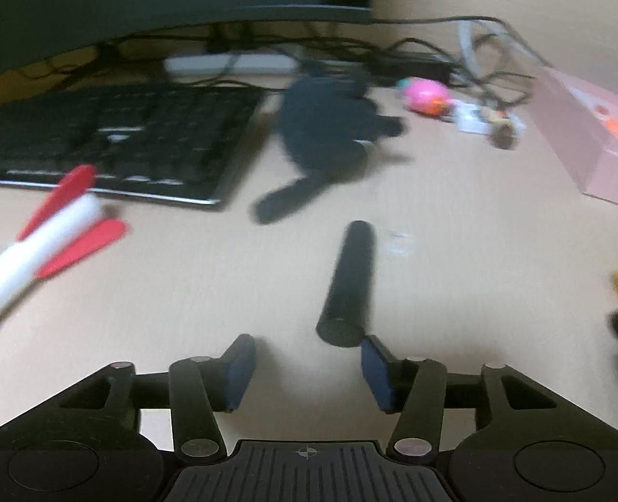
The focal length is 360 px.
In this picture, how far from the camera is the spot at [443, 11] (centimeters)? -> 38.5 centimeters
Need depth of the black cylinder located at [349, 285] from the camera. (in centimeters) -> 17.9 centimeters
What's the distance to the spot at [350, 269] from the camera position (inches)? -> 7.4 inches
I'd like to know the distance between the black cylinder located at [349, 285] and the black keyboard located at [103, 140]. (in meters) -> 0.228 meters
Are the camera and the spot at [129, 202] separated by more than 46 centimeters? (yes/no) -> No
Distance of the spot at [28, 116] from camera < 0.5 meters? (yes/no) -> Yes
